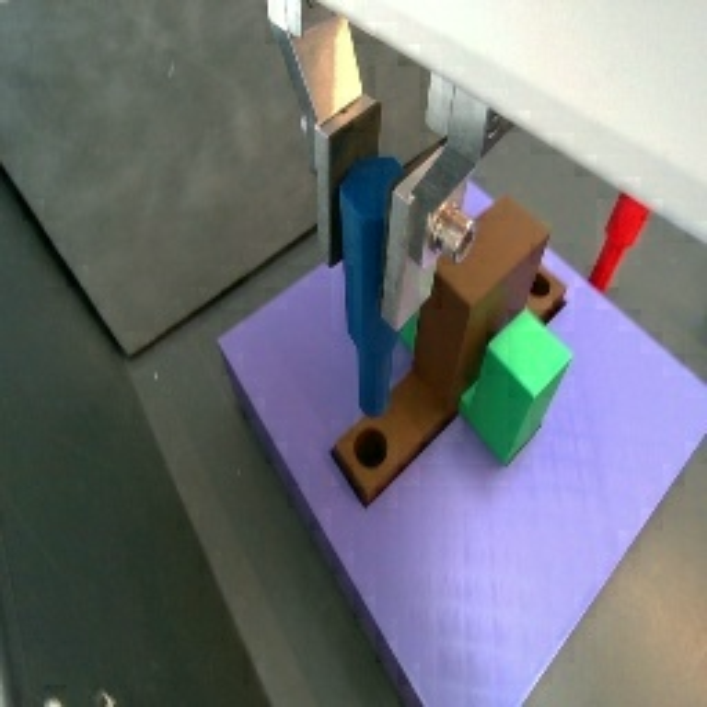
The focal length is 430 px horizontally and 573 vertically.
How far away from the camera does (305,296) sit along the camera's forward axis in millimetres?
308

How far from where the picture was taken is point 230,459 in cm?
31.1

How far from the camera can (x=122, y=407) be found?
0.301 metres

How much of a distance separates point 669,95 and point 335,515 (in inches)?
8.10

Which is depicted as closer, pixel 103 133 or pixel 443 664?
pixel 443 664

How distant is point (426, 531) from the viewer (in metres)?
0.229

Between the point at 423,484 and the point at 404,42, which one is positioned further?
the point at 423,484

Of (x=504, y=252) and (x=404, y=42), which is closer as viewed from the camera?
(x=404, y=42)

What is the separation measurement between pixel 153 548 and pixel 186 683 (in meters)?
0.061

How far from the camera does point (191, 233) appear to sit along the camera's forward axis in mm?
364

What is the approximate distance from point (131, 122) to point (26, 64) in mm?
70

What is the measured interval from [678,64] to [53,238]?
37.7 cm

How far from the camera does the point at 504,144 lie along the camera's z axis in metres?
0.475

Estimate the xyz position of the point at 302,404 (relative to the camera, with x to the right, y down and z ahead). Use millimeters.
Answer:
(-26, 22, 268)

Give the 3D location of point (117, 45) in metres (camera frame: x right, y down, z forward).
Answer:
(-0.177, -0.181, 0.332)

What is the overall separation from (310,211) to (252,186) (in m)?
0.056

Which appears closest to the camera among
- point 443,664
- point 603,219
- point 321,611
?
point 443,664

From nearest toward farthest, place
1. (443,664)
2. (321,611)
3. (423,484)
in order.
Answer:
1. (443,664)
2. (423,484)
3. (321,611)

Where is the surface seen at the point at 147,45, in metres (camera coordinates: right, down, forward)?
(-0.157, -0.186, 0.341)

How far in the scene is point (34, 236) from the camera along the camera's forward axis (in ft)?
1.085

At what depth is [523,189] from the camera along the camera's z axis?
0.441m

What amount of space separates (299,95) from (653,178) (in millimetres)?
98

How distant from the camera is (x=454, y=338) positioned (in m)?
0.215
